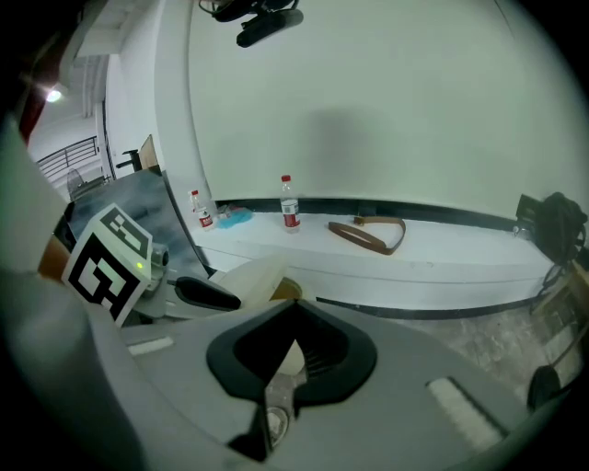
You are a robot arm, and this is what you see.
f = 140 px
I'd like the distance from the camera to the point at (x=186, y=125). Answer: ~54.7 cm
How far is the point at (x=402, y=156) away from the point at (x=276, y=189)? Answer: ~52.4 cm
How far off is the point at (x=276, y=189) from whoever took this picture? Answer: ~62.0 cm
I'm trying to figure out if the point at (x=402, y=156) or the point at (x=190, y=189) is closer to the camera. Which? Answer: the point at (x=402, y=156)
